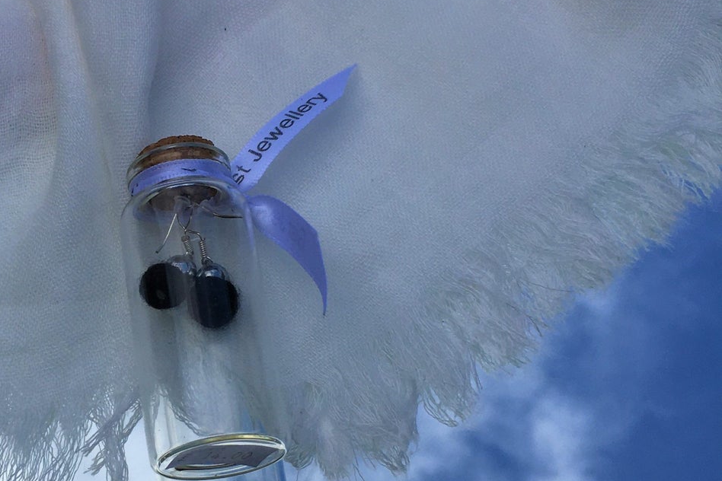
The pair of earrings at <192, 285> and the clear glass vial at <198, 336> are 0.01m apart.
